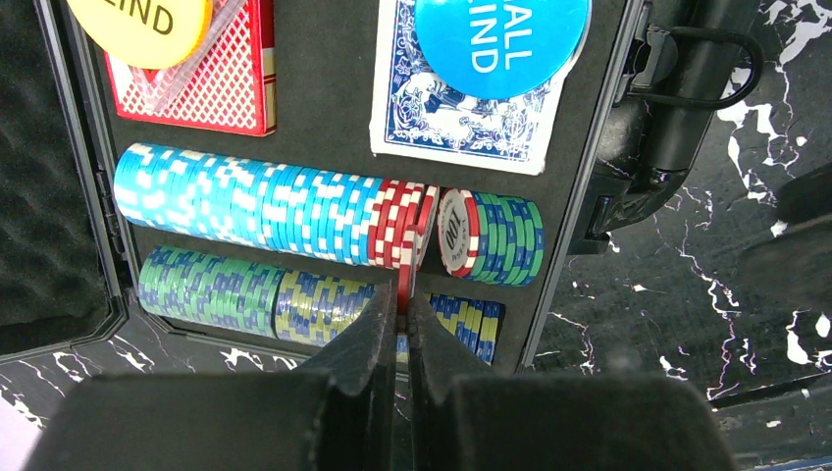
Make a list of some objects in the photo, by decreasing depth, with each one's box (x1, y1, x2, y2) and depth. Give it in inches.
- green poker chip: [525, 201, 546, 284], 6.4 in
- light blue poker chip: [414, 0, 591, 99], 5.0 in

